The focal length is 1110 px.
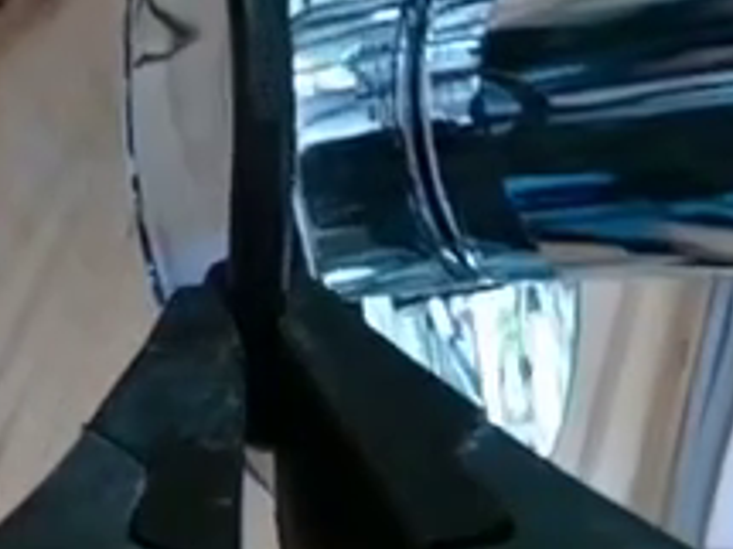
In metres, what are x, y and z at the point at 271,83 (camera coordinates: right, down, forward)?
(-0.009, -0.018, 0.105)

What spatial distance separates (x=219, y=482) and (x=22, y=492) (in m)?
0.133

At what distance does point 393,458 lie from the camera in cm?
7.4

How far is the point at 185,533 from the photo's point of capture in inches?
2.46

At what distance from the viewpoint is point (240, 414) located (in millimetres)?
79

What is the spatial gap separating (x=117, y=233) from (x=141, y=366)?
0.402ft

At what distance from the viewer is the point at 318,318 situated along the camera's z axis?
98 millimetres

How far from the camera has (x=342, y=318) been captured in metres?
0.099

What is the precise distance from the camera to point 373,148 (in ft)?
0.549

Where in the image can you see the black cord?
(247, 250)

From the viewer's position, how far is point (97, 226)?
0.199 metres

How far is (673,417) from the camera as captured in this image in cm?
41.1

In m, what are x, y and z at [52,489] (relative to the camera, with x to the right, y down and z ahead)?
(-0.019, 0.013, 0.066)

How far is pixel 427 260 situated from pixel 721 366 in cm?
27.0
